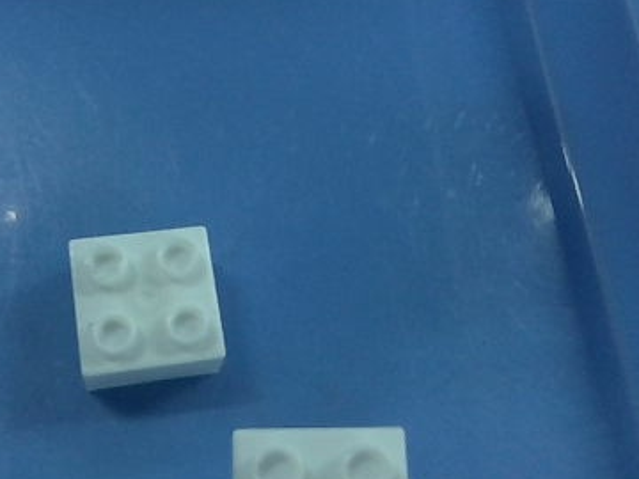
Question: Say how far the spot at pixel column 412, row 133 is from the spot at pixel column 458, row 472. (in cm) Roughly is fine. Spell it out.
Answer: Nine centimetres.

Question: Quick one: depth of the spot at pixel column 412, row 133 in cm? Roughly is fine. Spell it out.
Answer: Twenty-three centimetres.

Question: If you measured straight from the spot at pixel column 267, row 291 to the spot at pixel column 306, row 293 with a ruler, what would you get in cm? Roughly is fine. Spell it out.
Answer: One centimetre.

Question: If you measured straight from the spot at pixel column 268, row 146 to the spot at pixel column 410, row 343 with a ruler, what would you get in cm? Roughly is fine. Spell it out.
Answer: Seven centimetres.

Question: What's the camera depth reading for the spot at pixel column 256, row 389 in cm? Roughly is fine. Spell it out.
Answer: Twenty centimetres.

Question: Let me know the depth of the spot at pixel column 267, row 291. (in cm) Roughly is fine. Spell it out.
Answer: Twenty-one centimetres.

